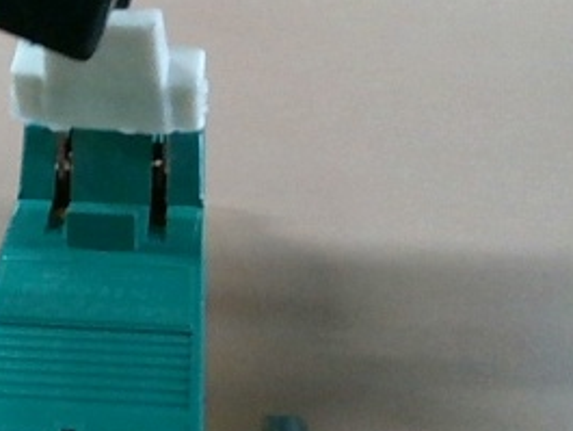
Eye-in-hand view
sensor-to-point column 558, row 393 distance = 19.9 cm.
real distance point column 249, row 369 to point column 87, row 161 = 6.0 cm.
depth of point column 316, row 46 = 37.2 cm.
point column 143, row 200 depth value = 18.4 cm.
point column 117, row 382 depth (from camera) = 14.2 cm.
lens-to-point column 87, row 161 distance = 18.3 cm.
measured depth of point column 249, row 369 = 19.3 cm.
